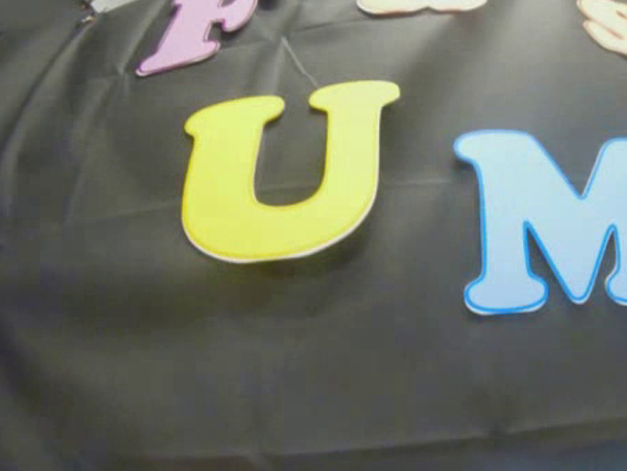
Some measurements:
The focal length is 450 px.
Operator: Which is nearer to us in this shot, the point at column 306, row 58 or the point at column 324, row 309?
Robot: The point at column 324, row 309
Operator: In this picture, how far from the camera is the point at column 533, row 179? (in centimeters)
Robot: About 59.8 cm
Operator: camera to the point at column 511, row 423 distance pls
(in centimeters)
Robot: About 47.6 cm
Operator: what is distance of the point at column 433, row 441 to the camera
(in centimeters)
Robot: About 49.1 cm
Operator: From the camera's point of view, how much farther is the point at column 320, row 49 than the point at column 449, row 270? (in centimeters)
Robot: About 22.3 cm
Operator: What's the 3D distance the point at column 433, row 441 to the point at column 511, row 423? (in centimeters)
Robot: About 10.7 cm
